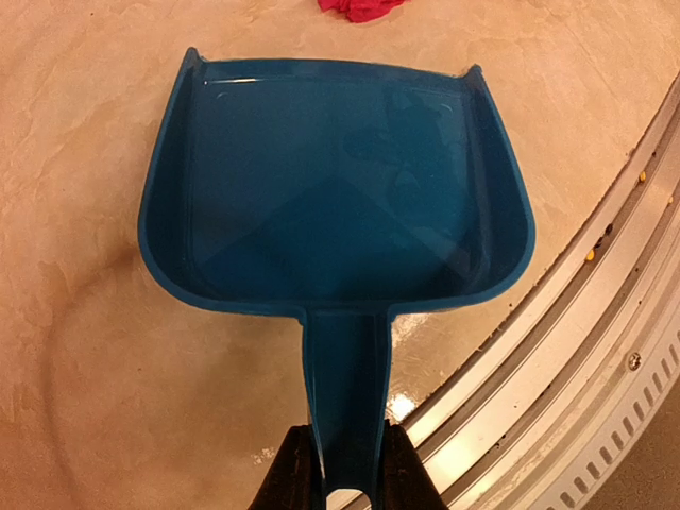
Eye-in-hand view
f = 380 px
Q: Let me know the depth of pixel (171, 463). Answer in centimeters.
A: 13.1 cm
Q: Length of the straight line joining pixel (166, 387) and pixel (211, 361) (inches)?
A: 0.9 in
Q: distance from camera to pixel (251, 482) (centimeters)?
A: 13.4 cm
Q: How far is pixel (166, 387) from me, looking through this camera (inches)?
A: 5.2 in
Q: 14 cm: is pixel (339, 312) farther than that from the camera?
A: no
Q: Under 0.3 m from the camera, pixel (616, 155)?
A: yes
